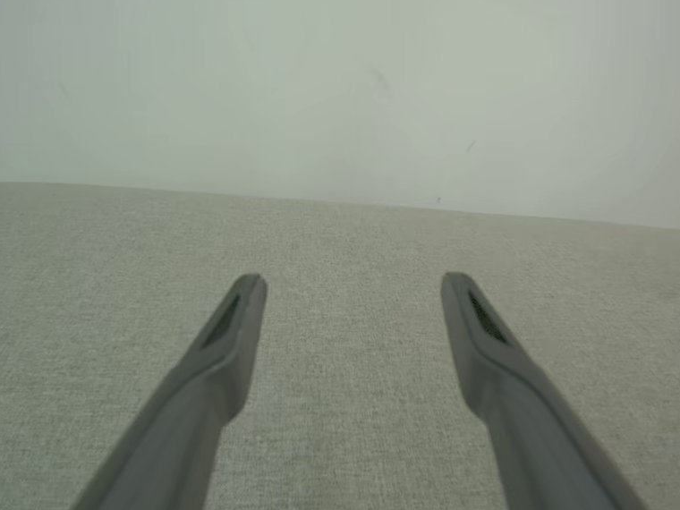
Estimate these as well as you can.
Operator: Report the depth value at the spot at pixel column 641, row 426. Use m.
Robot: 0.223m
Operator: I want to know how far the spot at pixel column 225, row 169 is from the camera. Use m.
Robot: 0.638m
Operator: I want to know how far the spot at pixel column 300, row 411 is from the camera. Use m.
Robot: 0.204m
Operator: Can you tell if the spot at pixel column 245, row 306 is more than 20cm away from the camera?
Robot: No
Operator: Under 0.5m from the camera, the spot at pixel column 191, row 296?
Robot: Yes
